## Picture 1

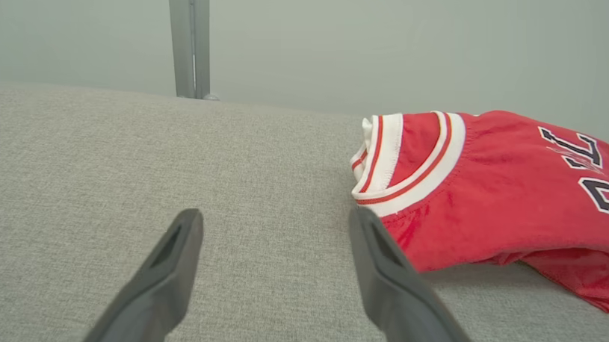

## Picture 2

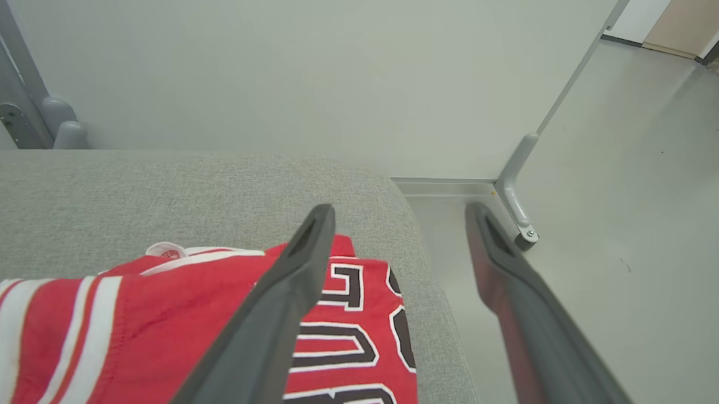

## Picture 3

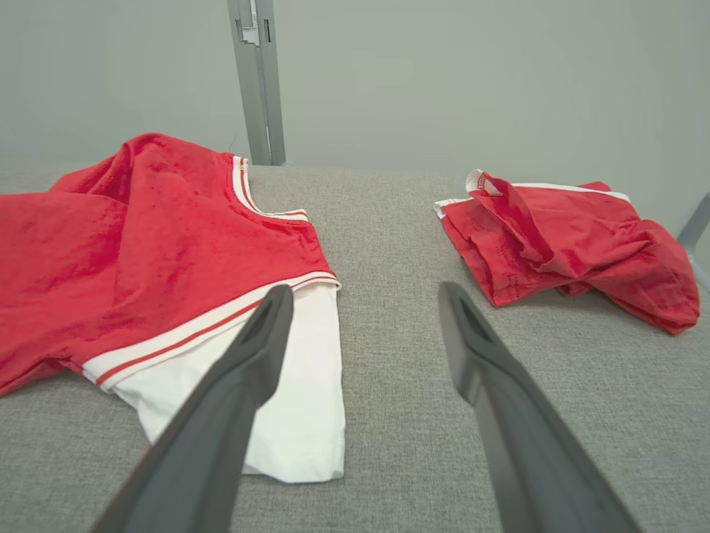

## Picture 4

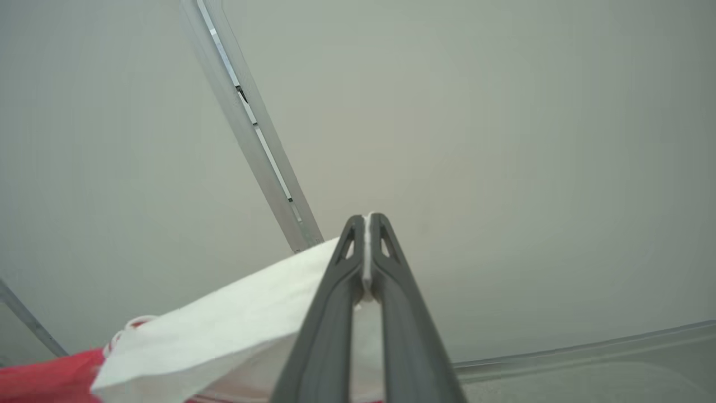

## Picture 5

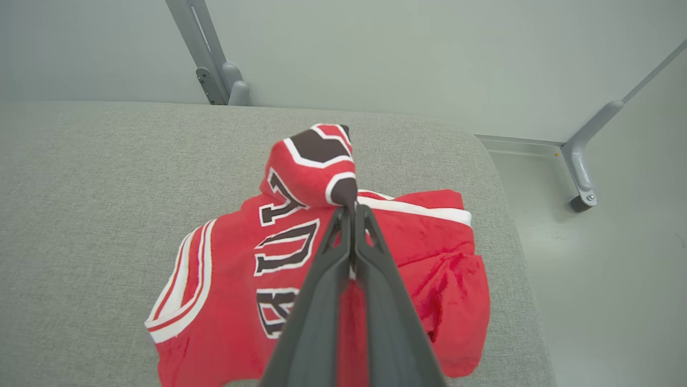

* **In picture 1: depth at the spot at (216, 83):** 732mm.
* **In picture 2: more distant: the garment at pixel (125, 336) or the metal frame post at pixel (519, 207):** The metal frame post.
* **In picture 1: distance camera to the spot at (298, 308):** 221mm.
